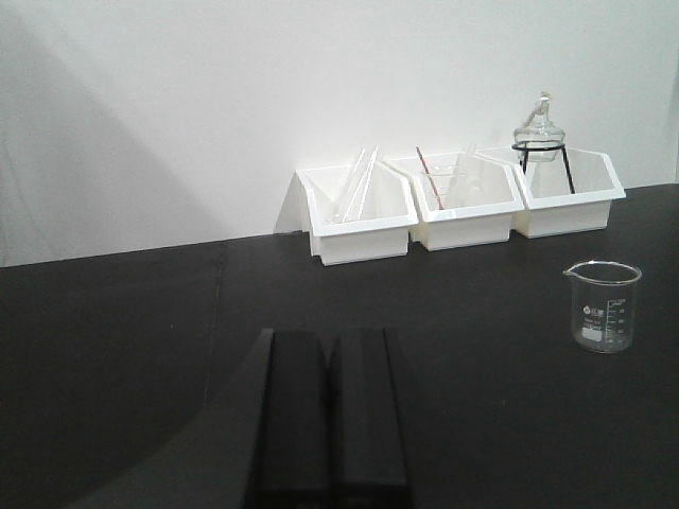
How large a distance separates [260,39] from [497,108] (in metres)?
0.440

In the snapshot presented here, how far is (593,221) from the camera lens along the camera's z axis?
81.5cm

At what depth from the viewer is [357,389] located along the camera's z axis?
9.4cm

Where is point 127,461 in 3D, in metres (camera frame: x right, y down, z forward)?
(-0.152, 0.175, 0.400)

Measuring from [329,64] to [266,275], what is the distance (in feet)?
1.261

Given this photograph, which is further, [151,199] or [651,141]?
[651,141]

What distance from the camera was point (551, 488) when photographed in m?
0.341

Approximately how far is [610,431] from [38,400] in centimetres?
48.8

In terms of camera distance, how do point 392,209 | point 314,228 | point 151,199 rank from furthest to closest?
point 151,199, point 392,209, point 314,228

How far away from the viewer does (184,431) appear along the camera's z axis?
8.2 centimetres

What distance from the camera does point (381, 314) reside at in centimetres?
60.3

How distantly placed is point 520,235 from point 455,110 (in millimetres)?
270

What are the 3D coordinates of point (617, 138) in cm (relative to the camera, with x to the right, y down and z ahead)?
(55.4, -17.7, 101.4)

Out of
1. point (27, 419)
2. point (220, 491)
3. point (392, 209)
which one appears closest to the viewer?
point (220, 491)

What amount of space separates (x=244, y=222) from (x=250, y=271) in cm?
19.4

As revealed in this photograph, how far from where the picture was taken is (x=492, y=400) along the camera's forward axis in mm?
435

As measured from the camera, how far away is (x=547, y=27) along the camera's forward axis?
36.74 inches

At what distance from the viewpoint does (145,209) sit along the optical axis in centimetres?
90.9

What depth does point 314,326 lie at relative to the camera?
1.934 ft

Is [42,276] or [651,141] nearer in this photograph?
[42,276]

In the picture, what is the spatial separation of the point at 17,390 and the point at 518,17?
91.8 centimetres

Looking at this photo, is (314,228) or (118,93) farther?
(118,93)

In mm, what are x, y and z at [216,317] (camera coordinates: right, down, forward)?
(-136, 105, 636)
